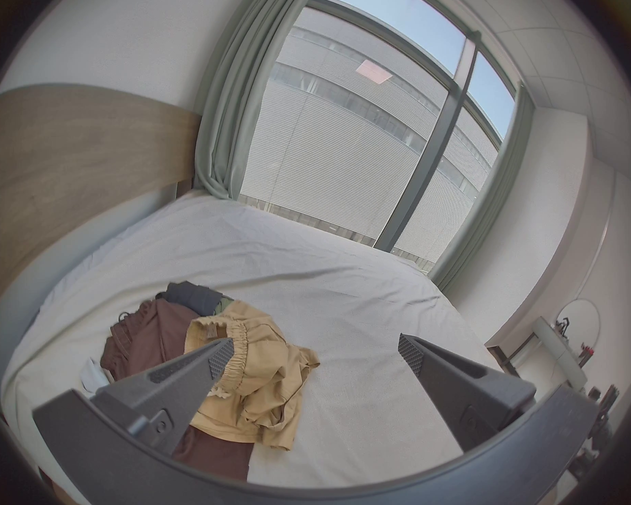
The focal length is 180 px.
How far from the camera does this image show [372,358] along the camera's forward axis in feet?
1.569

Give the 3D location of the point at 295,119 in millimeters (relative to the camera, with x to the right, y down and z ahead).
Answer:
(-130, -895, 1010)

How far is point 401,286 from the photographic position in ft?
3.328

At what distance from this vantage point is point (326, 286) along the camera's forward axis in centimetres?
71.3

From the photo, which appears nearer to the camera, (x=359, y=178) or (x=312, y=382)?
(x=312, y=382)

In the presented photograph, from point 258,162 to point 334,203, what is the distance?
2.137 feet

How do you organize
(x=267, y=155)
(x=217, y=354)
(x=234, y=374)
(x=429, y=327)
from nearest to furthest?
(x=217, y=354)
(x=234, y=374)
(x=429, y=327)
(x=267, y=155)

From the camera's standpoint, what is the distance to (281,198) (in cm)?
126.8

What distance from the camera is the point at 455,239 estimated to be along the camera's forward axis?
59.85 inches

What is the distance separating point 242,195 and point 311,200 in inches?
20.24

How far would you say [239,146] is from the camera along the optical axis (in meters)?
0.905

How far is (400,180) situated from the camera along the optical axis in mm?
1359

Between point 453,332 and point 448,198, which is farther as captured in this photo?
point 448,198

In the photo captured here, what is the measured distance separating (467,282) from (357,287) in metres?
1.755

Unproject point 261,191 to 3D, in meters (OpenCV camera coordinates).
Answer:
(-0.390, -0.442, 1.218)

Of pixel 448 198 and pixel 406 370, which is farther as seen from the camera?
pixel 448 198

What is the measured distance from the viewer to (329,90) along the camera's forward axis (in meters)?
0.943

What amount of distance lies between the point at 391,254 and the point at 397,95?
1.332m

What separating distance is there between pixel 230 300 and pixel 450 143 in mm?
1898

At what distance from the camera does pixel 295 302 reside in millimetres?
564

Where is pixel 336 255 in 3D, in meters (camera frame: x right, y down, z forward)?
(0.120, 0.016, 1.016)

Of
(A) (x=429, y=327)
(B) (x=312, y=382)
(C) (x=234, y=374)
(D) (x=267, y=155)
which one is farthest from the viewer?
(D) (x=267, y=155)

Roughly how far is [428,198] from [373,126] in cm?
76.5
